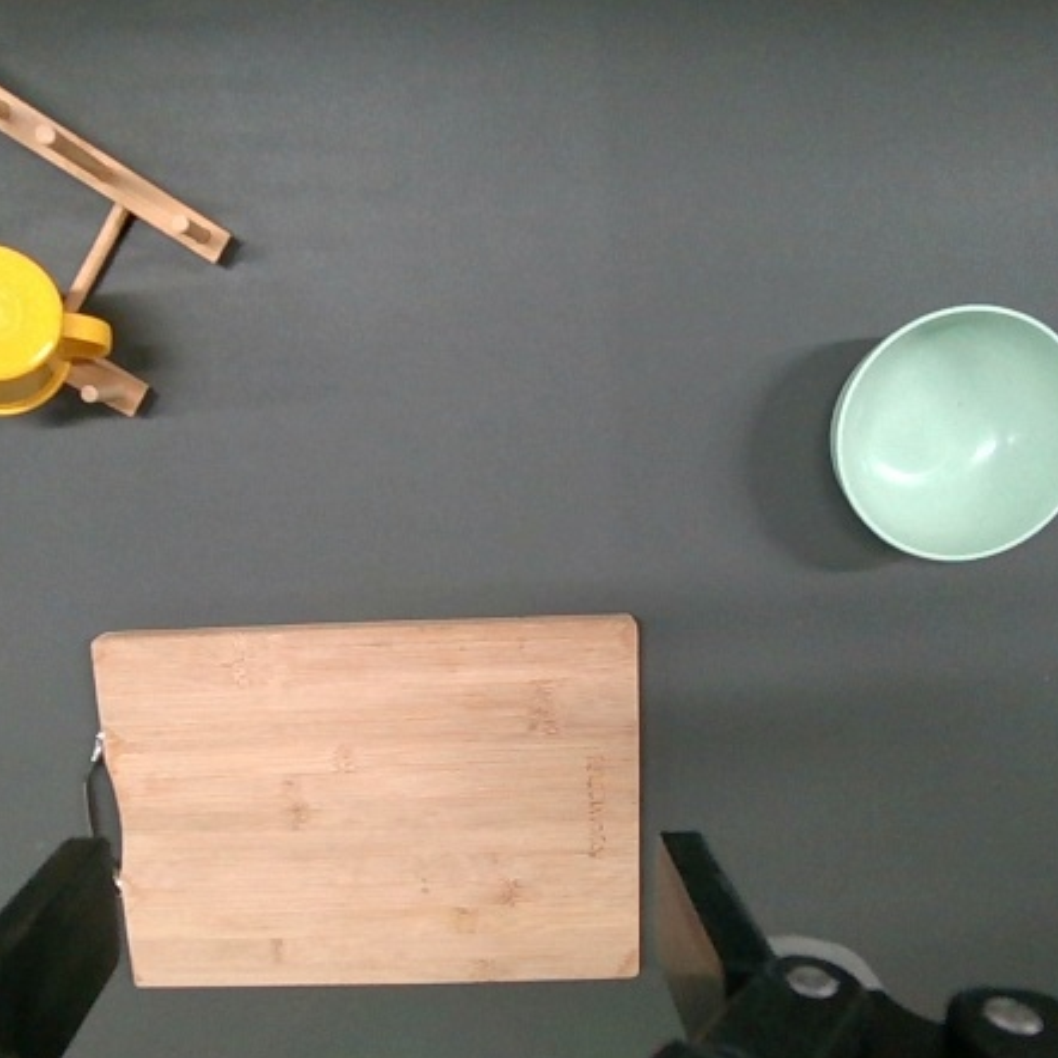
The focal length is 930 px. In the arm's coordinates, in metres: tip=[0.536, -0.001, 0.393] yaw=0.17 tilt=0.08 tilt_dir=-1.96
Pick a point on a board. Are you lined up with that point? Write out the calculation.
Board: at (367, 771)
Where the gripper would land: (458, 545)
Offset right in the picture ≈ -0.059 m
Offset up in the picture ≈ -0.139 m
Picture right, in the arm's axes = (cos(yaw), sin(yaw)) = (cos(0.17), sin(0.17)) = (0.986, 0.169)
Picture up, in the arm's axes = (-sin(yaw), cos(yaw)) = (-0.169, 0.986)
Move = offset right · picture right + offset up · picture up = -0.059 · (0.986, 0.169) + (-0.139) · (-0.169, 0.986) = (-0.035, -0.147) m
Goal = tip + move = (0.536, -0.001) + (-0.035, -0.147) = (0.501, -0.148) m
Length of the move = √((-0.035)² + (-0.147)²) = 0.151 m
Lined up (within 0.02 m)? 0.151 ≥ 0.02, so no
